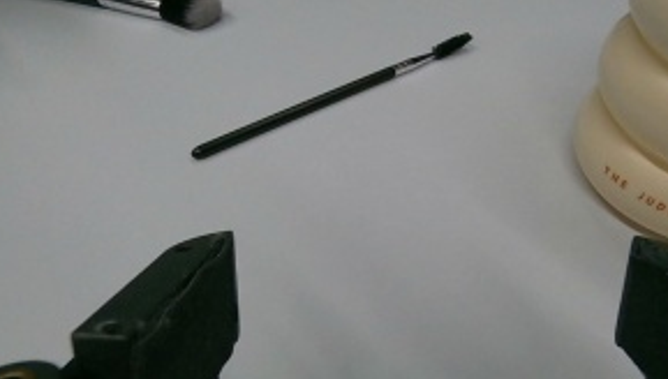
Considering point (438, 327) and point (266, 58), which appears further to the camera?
point (266, 58)

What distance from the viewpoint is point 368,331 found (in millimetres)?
172

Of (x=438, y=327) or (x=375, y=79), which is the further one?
(x=375, y=79)

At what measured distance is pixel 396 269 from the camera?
0.188 meters

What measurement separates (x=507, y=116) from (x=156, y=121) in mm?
175

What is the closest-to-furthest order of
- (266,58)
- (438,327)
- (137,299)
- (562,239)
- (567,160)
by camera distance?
(137,299)
(438,327)
(562,239)
(567,160)
(266,58)

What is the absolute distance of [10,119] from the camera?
0.884 feet

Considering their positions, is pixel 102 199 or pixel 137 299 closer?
pixel 137 299

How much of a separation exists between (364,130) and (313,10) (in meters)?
0.124

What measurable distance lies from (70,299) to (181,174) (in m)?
0.069

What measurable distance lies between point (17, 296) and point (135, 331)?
16.0cm

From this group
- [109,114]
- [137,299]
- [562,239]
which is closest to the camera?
[137,299]

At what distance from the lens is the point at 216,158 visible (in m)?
0.239

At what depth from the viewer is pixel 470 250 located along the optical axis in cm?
19.2

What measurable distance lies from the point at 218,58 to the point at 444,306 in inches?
7.77

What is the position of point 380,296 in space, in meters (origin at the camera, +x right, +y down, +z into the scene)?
(0.017, 0.039, 0.181)

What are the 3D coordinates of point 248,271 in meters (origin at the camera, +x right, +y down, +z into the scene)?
(-0.032, 0.032, 0.193)

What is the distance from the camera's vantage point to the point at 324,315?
17.7 centimetres

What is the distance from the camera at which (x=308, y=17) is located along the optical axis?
1.067ft

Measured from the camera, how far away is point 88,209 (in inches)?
8.76

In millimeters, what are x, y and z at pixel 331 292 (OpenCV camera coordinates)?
(0, 38, 184)

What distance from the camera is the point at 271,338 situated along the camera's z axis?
17.3 centimetres

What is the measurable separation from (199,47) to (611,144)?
230mm
